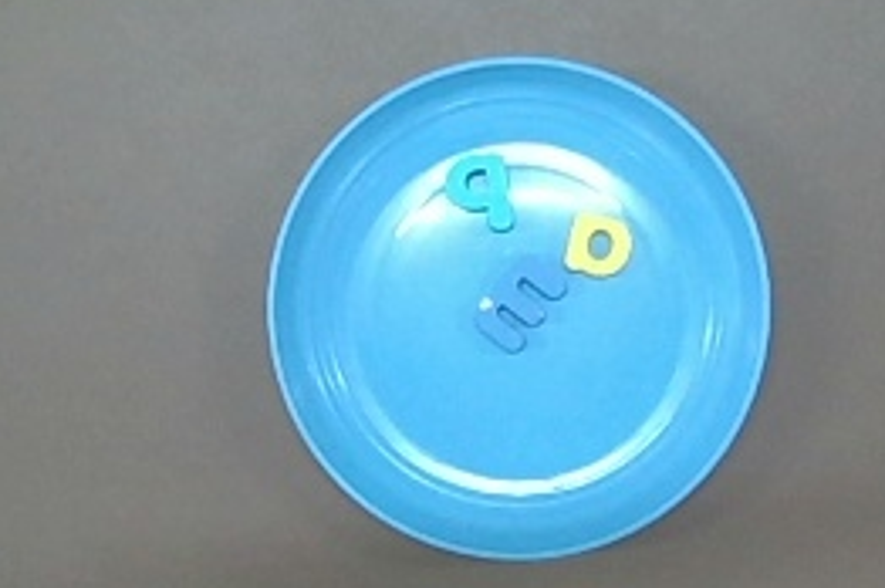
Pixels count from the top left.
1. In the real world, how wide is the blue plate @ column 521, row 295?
About 19.6 cm
